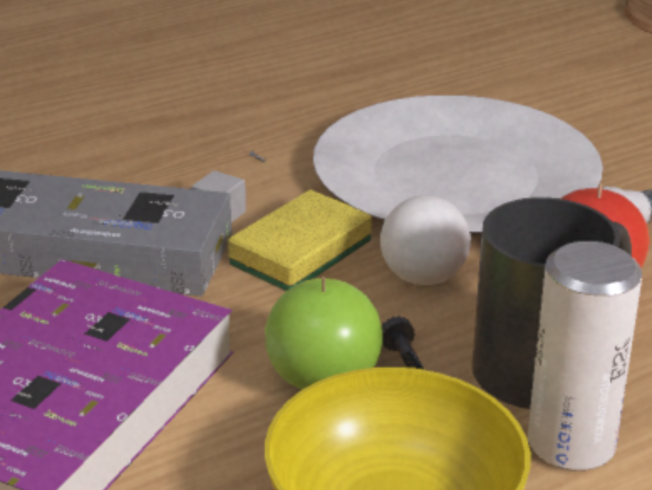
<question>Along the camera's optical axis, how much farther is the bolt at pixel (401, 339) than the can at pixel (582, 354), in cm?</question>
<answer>It's 13.3 cm deeper.</answer>
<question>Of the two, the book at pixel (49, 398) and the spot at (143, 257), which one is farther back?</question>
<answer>Farther: the spot at (143, 257)</answer>
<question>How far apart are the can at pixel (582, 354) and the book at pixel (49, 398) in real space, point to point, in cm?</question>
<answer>About 31.7 cm, straight-line.</answer>
